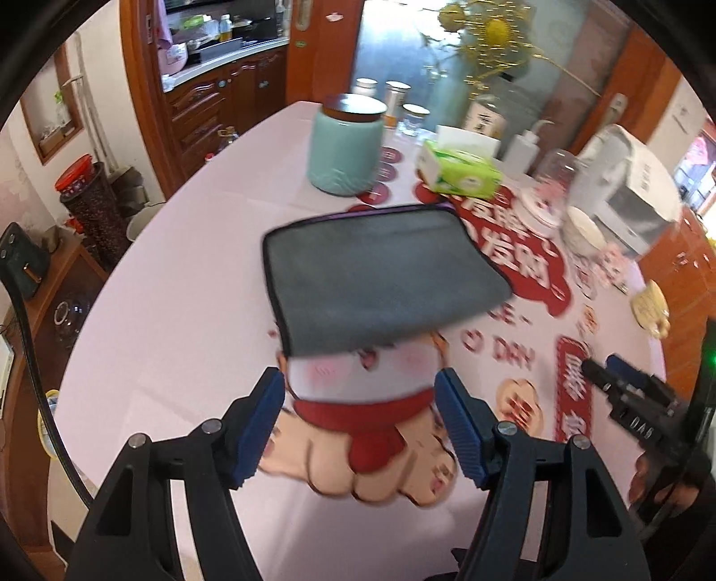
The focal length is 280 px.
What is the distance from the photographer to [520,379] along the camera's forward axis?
29.3 cm

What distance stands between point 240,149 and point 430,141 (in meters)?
0.356

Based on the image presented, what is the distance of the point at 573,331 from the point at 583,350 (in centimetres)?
3.9

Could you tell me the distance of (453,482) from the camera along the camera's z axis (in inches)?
8.98

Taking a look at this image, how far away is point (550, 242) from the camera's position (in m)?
0.441

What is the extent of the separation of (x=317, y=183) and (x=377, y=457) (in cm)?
36.7

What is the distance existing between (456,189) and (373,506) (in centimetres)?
47.7

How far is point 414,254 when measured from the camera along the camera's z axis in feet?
1.131

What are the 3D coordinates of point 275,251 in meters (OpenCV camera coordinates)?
(-0.093, -0.059, 0.308)

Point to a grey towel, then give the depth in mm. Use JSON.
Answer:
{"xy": [371, 277], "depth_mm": 316}

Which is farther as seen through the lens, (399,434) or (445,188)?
(445,188)

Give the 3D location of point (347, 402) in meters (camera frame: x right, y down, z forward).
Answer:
(-0.009, 0.097, 0.258)

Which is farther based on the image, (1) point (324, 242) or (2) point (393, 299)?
(1) point (324, 242)

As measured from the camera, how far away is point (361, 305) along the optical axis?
29.2 centimetres

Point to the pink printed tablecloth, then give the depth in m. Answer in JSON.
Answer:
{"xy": [188, 277], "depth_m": 0.296}

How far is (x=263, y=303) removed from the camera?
0.295 meters

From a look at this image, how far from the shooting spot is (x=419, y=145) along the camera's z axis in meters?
0.524

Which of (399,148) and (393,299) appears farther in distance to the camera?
(399,148)

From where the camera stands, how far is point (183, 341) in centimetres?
25.9
